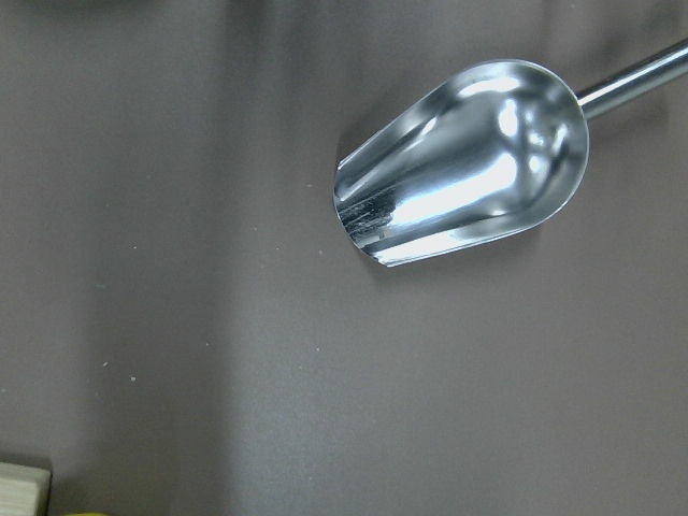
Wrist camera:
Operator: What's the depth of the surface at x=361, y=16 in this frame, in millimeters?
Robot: roughly 307 millimeters
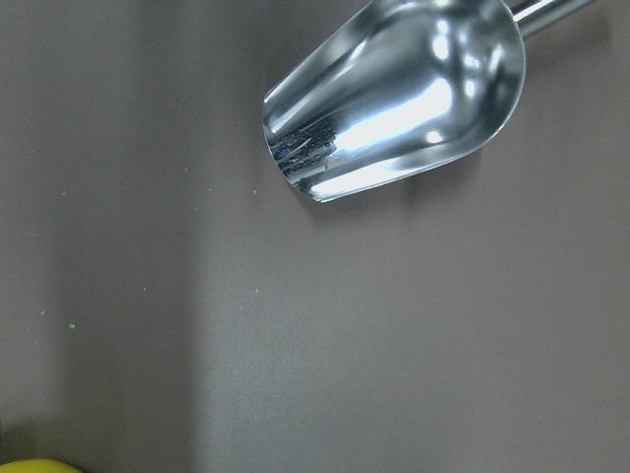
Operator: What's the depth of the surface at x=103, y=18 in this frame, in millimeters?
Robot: roughly 265 millimeters
